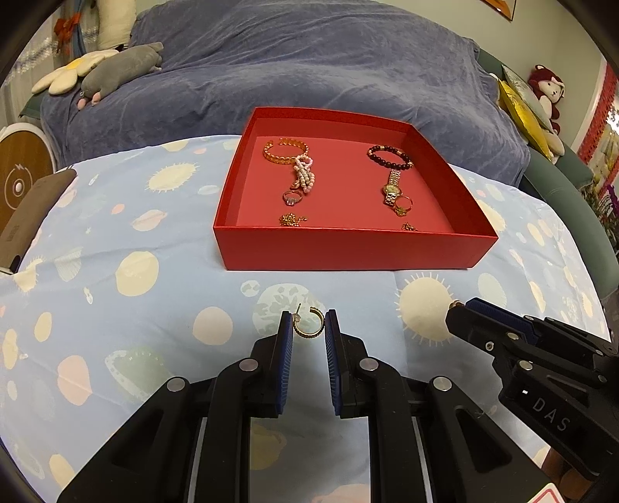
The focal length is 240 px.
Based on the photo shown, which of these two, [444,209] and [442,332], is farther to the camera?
[444,209]

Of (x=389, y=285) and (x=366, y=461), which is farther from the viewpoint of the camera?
(x=389, y=285)

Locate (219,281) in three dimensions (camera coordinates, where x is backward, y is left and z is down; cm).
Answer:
(-17.5, 7.0, 1.6)

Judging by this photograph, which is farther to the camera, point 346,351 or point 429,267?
point 429,267

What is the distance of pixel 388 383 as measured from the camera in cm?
6.8

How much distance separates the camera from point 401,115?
646 mm

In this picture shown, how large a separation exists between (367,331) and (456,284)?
0.11 metres

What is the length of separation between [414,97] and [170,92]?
2.778 ft

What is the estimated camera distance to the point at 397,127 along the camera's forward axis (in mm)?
313

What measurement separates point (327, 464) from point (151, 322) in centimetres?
15.6

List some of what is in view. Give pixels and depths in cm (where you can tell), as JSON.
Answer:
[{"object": "gold ring", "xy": [403, 203]}, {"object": "pearl bracelet", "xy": [306, 176]}, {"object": "blue-grey covered sofa", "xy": [310, 70], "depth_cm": 64.5}, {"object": "orange bracelet", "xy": [286, 151]}, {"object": "dark bead bracelet", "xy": [389, 157]}, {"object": "gold hoop earring", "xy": [310, 329]}]

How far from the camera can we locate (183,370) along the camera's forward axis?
131mm

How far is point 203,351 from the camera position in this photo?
5.59 inches

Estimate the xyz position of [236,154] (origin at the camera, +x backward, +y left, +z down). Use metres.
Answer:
(-0.200, 0.069, -0.098)

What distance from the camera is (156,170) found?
250mm

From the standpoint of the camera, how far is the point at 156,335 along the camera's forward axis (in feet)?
0.46

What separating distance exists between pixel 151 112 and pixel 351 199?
30.18 inches

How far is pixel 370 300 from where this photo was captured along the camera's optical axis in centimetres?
18.2
